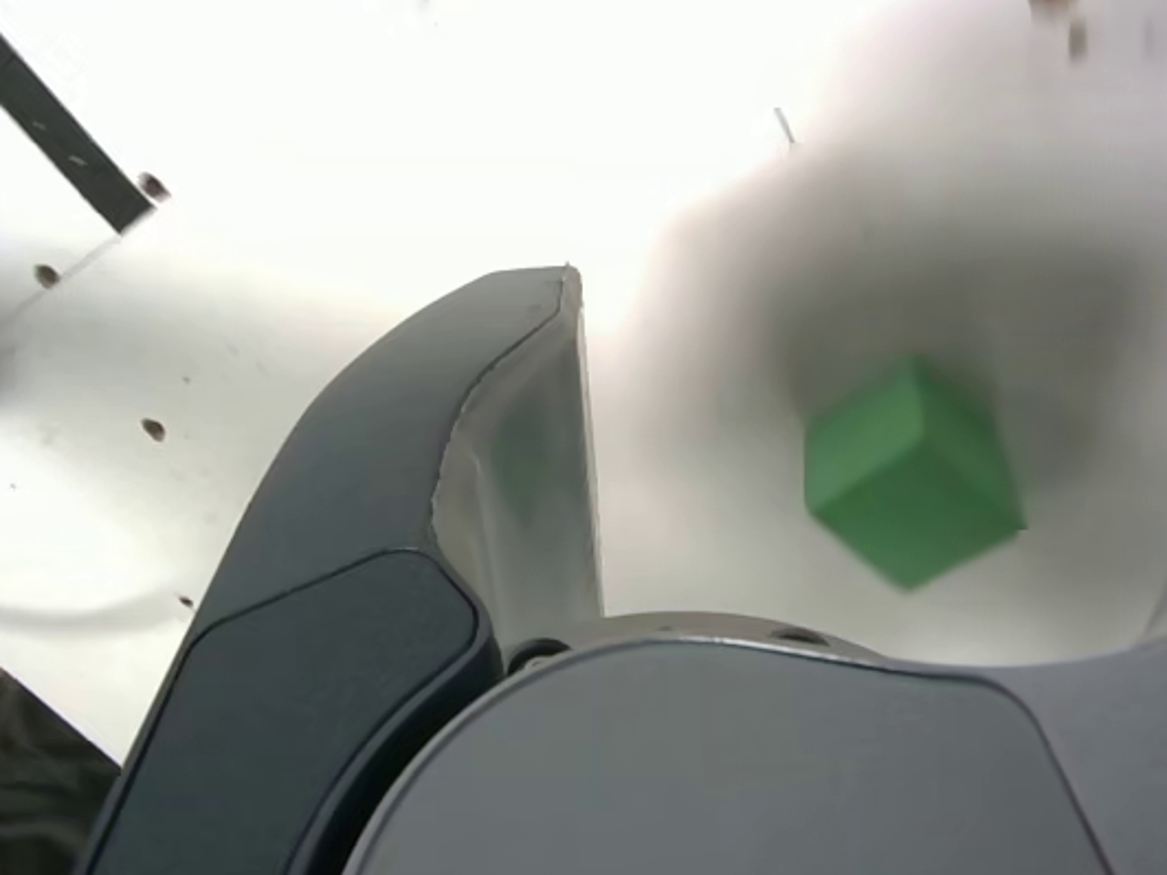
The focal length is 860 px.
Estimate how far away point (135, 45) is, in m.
0.242
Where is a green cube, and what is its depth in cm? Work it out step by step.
Pixel: (908, 469)
Edge pixels: (855, 394), (963, 562)
Size in pixels = sqrt((963 - 855)**2 + (562 - 394)**2) = 200 px
Physical size ~ 5.3 cm
Distance = focal length * physical size / size in pixels = 860 * 5.3 / 200 = 22.8 cm
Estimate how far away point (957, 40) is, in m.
0.197
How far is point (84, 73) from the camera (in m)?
0.251
